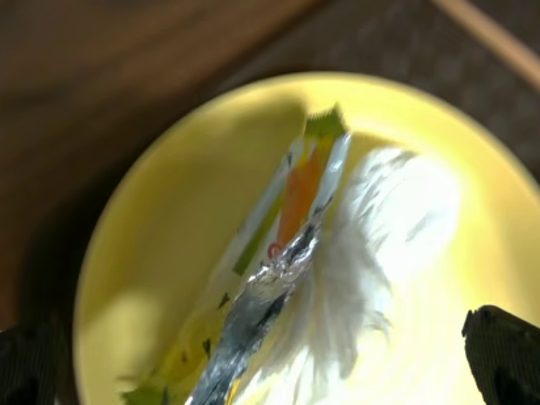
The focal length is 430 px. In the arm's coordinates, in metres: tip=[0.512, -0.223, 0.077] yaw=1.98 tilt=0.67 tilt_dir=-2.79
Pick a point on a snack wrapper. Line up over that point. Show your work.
Snack wrapper: pixel (189, 384)
Spot straight below the gripper: (253, 318)
Error right in the picture ≈ -0.019 m
Error up in the picture ≈ -0.021 m
Picture right, in the arm's axes = (cos(yaw), sin(yaw)) = (cos(1.98), sin(1.98)) = (-0.398, 0.917)
Picture up, in the arm's axes = (-sin(yaw), cos(yaw)) = (-0.917, -0.398)
Move = error right × picture right + error up × picture up = -0.019 × (-0.398, 0.917) + (-0.021) × (-0.917, -0.398) = (0.027, -0.009) m
Goal = tip + move = (0.512, -0.223) + (0.027, -0.009) = (0.539, -0.232) m
Distance to move = √(0.027² + (-0.009)²) = 0.028 m
Lined up already (within 0.02 m)? 0.028 ≥ 0.02, so no
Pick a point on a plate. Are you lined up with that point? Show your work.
Plate: pixel (189, 189)
Spot straight below the gripper: (253, 318)
Error right in the picture ≈ -0.025 m
Error up in the picture ≈ 0.046 m
Picture right, in the arm's axes = (cos(yaw), sin(yaw)) = (cos(1.98), sin(1.98)) = (-0.398, 0.917)
Picture up, in the arm's axes = (-sin(yaw), cos(yaw)) = (-0.917, -0.398)
Move = error right × picture right + error up × picture up = -0.025 × (-0.398, 0.917) + 0.046 × (-0.917, -0.398) = (-0.032, -0.041) m
Goal = tip + move = (0.512, -0.223) + (-0.032, -0.041) = (0.480, -0.264) m
Distance to move = √((-0.032)² + (-0.041)²) = 0.052 m
Lined up (within 0.02 m)? 0.052 ≥ 0.02, so no
